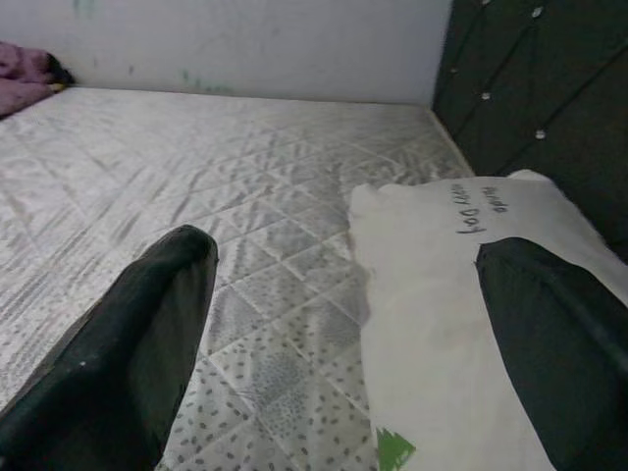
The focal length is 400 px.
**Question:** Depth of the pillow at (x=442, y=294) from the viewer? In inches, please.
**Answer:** Approximately 16.5 in.

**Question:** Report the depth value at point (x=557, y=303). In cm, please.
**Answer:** Approximately 7.3 cm.

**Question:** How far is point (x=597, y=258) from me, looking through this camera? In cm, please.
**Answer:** Approximately 43.4 cm.

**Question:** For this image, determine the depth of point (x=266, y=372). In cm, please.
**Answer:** Approximately 49.5 cm.

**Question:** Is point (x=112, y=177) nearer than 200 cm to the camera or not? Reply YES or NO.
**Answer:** YES.

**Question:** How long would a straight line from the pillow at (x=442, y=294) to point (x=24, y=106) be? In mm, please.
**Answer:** Approximately 1327 mm.

